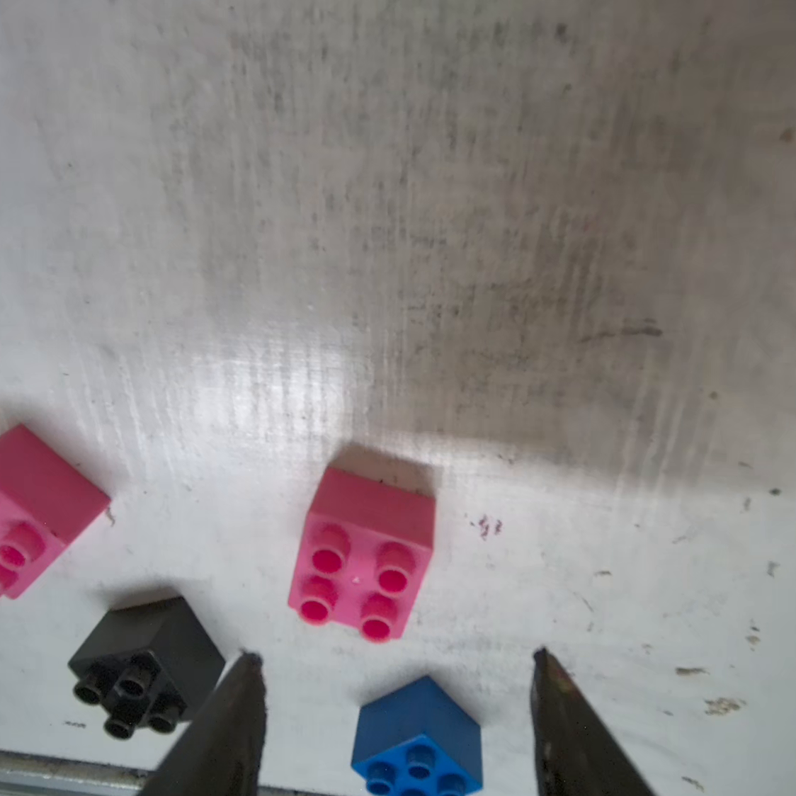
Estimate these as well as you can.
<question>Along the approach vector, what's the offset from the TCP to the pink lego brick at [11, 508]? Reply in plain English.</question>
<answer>Along where the gripper points, the separation between its tips and the pink lego brick at [11, 508] is 0.035 metres.</answer>
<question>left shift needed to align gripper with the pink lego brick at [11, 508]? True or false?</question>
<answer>true</answer>
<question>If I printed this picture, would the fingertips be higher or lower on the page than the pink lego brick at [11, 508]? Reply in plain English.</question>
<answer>In the picture, the fingertips appear lower than the pink lego brick at [11, 508].</answer>
